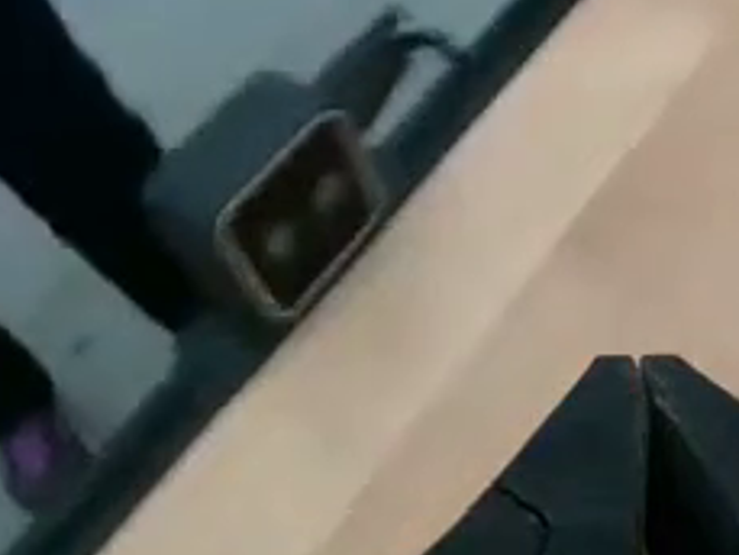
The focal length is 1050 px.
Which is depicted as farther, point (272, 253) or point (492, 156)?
point (492, 156)

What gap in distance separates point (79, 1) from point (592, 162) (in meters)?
1.561

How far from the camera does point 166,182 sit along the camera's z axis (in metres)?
0.248

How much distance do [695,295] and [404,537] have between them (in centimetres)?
9.3

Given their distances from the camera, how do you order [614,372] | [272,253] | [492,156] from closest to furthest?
[614,372]
[272,253]
[492,156]

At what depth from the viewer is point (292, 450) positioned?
0.263 metres

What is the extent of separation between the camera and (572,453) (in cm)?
7.9

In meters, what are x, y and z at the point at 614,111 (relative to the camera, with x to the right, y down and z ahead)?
(0.071, -0.048, 0.292)

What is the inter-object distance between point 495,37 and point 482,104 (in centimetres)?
2.8

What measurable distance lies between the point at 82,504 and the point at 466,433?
0.095 m

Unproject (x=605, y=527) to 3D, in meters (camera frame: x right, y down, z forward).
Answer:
(0.015, 0.016, 0.067)

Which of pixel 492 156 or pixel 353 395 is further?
pixel 492 156

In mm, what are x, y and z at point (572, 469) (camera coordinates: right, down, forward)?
(15, 14, 75)

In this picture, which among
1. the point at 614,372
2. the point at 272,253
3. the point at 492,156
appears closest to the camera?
the point at 614,372

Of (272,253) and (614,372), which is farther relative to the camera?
(272,253)

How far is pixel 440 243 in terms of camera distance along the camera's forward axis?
0.283m

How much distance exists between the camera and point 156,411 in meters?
0.279

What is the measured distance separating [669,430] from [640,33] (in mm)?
246

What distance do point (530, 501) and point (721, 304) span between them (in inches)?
7.79

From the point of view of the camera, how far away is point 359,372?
0.269 metres

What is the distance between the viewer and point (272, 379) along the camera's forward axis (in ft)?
0.900

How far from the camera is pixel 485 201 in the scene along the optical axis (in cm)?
28.7

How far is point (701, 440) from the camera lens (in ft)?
0.261
